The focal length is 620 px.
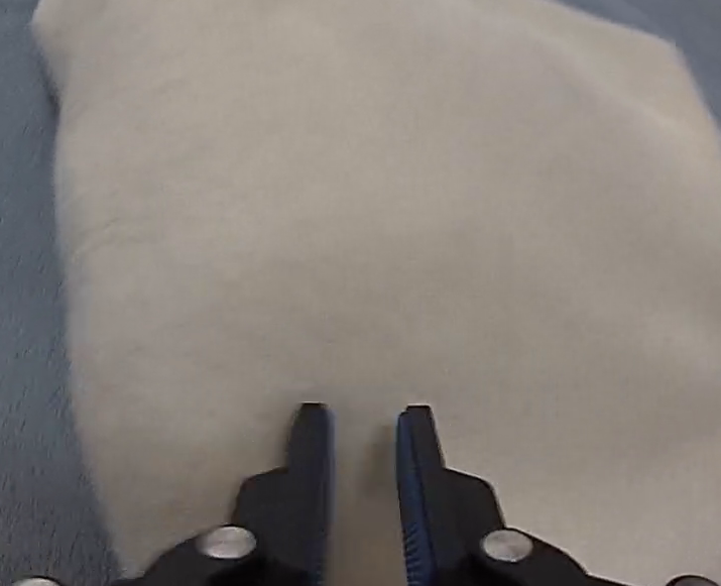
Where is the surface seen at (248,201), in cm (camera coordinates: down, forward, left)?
(-2.1, 13.9, 2.5)

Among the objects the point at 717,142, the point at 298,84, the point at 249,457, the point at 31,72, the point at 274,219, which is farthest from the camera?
the point at 717,142

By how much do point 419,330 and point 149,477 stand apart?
0.07 meters

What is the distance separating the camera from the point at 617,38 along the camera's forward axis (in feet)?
0.95

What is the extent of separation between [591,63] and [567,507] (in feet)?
0.68

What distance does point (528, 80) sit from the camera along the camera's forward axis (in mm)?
217

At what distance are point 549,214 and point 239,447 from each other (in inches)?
4.59

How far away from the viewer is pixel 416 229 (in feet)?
0.51

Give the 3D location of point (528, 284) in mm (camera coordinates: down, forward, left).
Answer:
(-2, 165, -45)

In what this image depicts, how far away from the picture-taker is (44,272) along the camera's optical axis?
0.19 meters

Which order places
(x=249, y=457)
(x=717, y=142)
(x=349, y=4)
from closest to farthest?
(x=249, y=457), (x=349, y=4), (x=717, y=142)

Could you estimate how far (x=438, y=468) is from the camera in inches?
3.89

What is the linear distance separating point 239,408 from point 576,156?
0.15 metres

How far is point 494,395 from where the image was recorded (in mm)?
146

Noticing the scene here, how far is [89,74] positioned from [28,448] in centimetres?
11.1

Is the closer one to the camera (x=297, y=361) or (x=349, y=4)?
(x=297, y=361)

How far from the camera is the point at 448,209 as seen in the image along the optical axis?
0.533 feet

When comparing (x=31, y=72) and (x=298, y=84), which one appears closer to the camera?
(x=298, y=84)

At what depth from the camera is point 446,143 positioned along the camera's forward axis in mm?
176

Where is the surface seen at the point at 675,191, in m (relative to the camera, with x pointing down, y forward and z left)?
(-0.040, 0.226, -0.126)

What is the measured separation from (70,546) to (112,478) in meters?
0.05

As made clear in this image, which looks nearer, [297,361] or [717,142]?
[297,361]

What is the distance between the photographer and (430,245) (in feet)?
0.51
